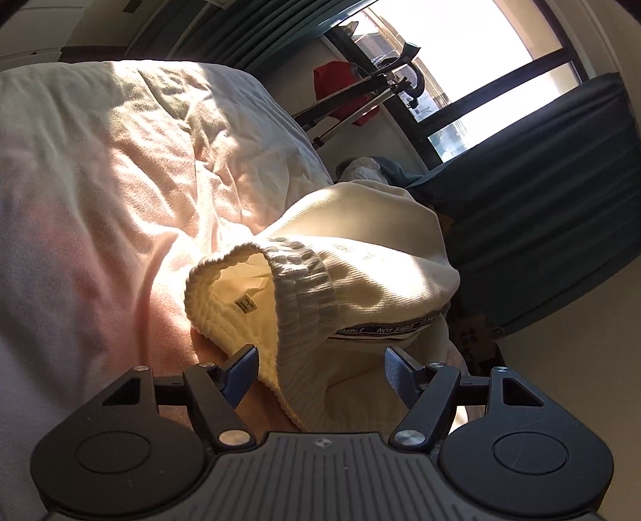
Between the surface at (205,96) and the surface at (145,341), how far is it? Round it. 0.34 m
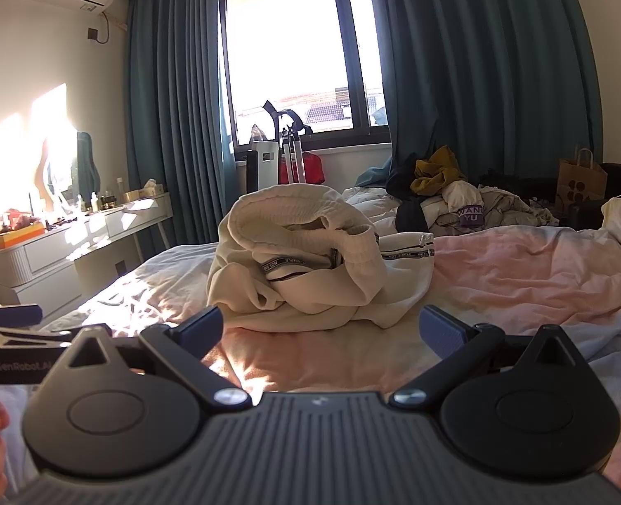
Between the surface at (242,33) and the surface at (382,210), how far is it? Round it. 1.55 m
